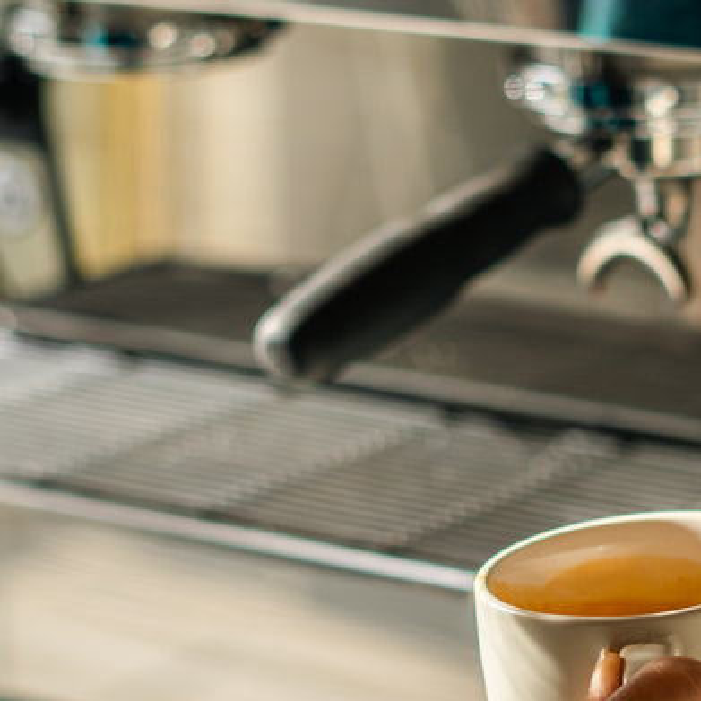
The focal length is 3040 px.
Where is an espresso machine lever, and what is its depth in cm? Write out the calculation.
Position in the image: (418, 264)
Edges: (260, 364), (594, 160)
Span in pixels = sqrt((594 - 260)**2 + (364 - 160)**2) = 391 px
True span ~ 14.0 cm
Depth = focal length * true span / span in pixels = 3040 * 14.0 / 391 = 108.8 cm
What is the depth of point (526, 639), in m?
0.807
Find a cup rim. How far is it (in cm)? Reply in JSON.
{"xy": [631, 519], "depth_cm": 86.0}
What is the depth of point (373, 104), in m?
1.476
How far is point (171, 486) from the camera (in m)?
1.233
